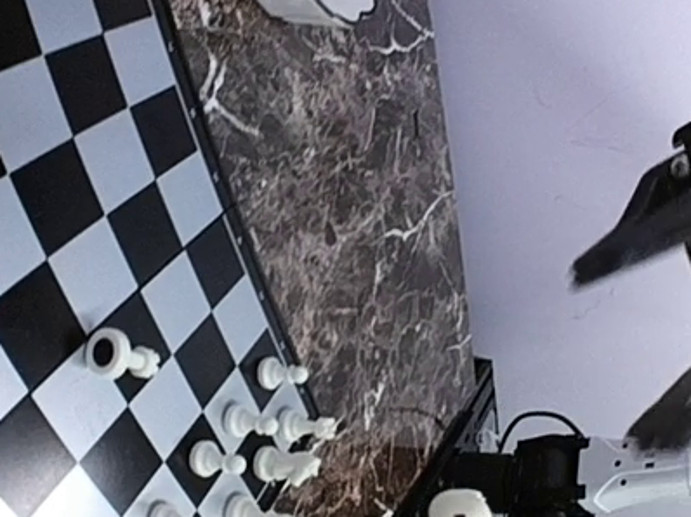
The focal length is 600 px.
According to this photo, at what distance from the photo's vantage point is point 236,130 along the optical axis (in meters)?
0.31

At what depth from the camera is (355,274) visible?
0.43 m

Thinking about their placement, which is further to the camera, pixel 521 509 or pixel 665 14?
pixel 665 14

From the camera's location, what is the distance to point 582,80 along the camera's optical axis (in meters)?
0.63

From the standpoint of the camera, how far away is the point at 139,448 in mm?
216

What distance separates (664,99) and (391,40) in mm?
331

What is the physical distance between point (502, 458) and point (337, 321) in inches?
10.61

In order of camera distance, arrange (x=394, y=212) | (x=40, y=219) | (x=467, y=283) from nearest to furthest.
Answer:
(x=40, y=219)
(x=394, y=212)
(x=467, y=283)

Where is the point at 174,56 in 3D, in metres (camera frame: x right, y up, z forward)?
(-0.076, 0.087, 0.243)

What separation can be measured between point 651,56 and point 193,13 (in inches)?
21.06

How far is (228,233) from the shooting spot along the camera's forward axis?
27.7 cm

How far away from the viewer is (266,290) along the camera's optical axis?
11.85 inches

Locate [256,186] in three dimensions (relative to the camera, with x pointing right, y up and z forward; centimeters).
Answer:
(-4.9, 3.9, 32.5)

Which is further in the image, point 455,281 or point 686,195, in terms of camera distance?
point 455,281

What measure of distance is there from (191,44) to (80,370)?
0.550 feet

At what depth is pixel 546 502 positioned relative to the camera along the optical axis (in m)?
0.48

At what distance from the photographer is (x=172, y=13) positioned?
24.2 centimetres

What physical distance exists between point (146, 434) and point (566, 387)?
0.64 metres

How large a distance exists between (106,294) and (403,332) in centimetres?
32.6

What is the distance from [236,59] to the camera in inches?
12.19

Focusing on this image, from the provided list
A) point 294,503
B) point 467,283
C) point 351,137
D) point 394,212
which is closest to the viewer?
point 294,503

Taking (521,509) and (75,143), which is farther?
(521,509)

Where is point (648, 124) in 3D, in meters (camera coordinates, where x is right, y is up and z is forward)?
(0.344, 0.152, 0.606)
